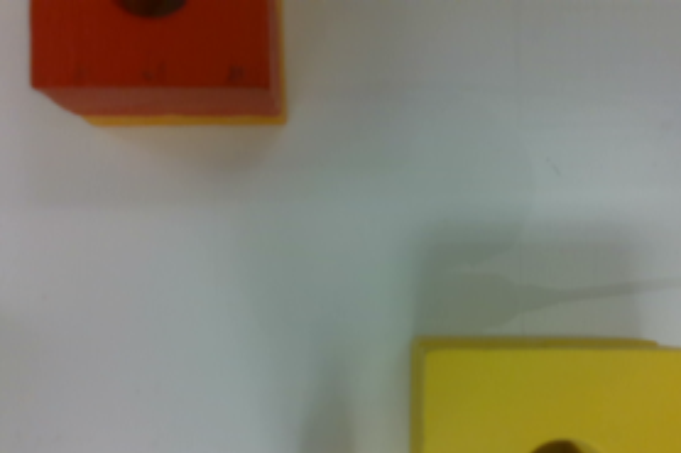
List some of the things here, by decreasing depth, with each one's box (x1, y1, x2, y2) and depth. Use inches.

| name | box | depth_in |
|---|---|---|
| yellow block | [83, 115, 287, 127] | 6.0 |
| red block | [32, 0, 284, 125] | 5.0 |

